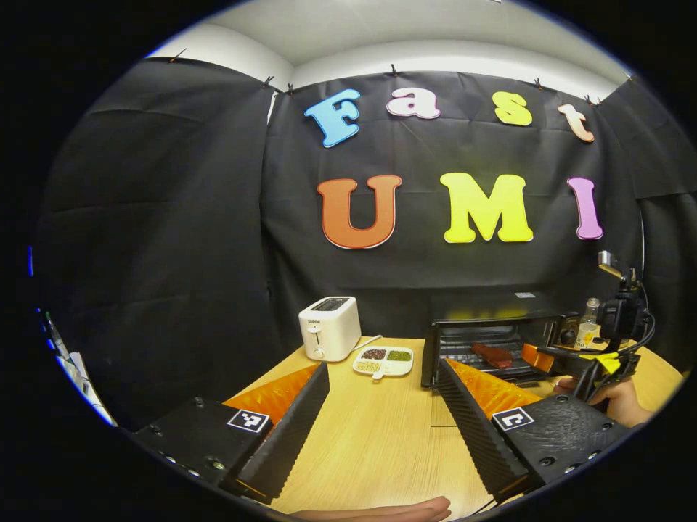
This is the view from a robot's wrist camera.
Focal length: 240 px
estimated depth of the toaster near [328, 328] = 21.7 inches.
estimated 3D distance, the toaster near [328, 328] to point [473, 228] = 23.2 inches.
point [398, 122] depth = 29.9 inches.
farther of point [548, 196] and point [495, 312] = Point [548, 196].
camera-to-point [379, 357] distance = 21.9 inches.
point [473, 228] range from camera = 27.6 inches.
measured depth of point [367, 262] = 31.3 inches.
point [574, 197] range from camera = 21.2 inches.
